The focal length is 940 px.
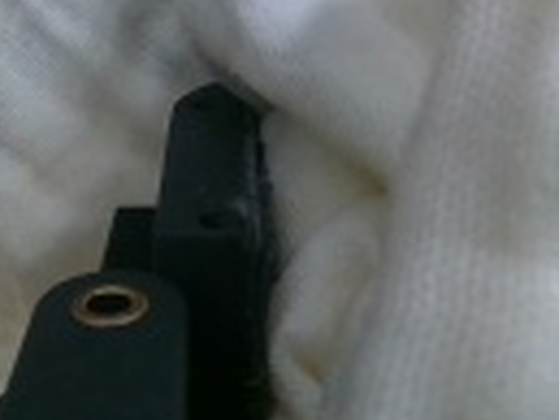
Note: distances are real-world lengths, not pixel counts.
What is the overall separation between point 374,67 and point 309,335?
25mm

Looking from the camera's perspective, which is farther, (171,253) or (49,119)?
(49,119)

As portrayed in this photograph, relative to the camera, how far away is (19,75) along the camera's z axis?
0.390 feet

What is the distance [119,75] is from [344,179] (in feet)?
0.127

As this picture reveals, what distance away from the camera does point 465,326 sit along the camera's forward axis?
68 millimetres

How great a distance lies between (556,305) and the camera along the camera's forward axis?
0.222 ft

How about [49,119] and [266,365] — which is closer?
[266,365]

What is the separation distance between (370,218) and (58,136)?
0.047 meters

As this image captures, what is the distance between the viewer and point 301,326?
8.6 cm

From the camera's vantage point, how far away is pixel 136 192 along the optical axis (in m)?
0.112

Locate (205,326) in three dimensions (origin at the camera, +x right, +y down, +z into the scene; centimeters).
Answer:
(-0.6, 1.0, 8.3)

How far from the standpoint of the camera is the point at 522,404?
0.065 m

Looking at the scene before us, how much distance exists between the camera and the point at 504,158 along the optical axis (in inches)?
2.82

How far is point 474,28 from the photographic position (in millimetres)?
77

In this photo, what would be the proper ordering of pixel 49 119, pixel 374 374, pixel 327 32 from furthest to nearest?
pixel 49 119, pixel 327 32, pixel 374 374

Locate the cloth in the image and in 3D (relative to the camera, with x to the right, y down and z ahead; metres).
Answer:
[374,80], at (0.009, -0.012, 0.087)

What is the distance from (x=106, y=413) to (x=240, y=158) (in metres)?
0.033

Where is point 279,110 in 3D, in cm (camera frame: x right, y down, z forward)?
(0.0, -1.0, 9.7)
